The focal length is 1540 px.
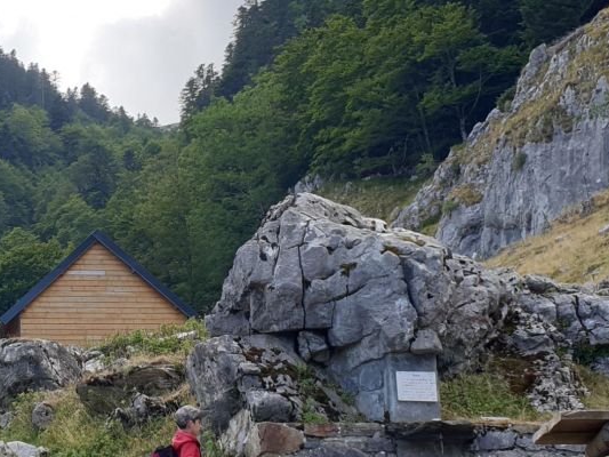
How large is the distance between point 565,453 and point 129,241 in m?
53.3

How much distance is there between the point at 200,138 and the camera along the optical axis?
240ft

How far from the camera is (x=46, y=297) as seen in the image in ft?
103

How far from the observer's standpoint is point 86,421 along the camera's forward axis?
20.1m

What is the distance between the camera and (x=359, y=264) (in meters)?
17.2

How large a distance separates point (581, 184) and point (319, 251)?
28.9 m

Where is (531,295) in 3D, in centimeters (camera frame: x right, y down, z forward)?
(274, 82, 1953)

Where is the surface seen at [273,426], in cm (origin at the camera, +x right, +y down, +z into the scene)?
(-32, 203, 1589)

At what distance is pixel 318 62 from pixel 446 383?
4695cm

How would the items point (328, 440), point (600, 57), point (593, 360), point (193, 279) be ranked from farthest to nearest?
1. point (193, 279)
2. point (600, 57)
3. point (593, 360)
4. point (328, 440)

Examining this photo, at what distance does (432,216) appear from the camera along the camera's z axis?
51.9 metres

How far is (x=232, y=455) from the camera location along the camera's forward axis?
54.3 ft

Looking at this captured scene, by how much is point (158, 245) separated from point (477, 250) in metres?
21.7

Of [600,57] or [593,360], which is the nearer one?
[593,360]

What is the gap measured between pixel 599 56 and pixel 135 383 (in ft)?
105

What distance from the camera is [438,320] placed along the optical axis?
56.1 ft

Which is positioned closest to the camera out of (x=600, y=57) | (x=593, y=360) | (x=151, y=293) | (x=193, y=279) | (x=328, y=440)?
(x=328, y=440)

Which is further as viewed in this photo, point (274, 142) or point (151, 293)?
point (274, 142)

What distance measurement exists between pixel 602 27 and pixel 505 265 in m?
14.4

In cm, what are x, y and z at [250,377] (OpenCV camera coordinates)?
(-58, 160, 1661)

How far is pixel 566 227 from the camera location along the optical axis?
41831mm

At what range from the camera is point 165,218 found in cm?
6572

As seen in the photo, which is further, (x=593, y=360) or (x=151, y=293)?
(x=151, y=293)
